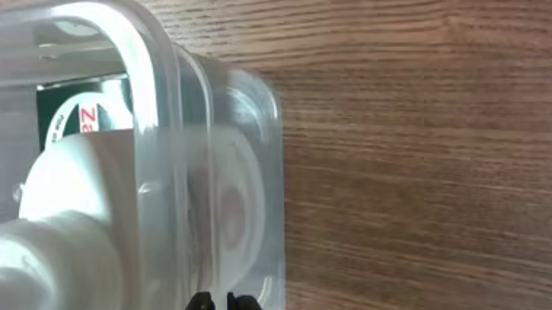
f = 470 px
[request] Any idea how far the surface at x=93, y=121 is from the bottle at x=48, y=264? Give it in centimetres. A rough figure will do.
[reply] 8 cm
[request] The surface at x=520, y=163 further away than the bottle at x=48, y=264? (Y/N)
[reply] Y
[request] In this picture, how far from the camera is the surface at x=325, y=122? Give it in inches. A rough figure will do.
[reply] 7 in
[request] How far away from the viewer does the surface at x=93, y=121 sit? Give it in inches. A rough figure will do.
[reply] 7 in
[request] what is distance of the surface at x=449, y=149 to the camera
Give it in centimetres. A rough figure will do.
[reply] 17 cm
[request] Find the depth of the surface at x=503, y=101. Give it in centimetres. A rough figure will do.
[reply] 16 cm
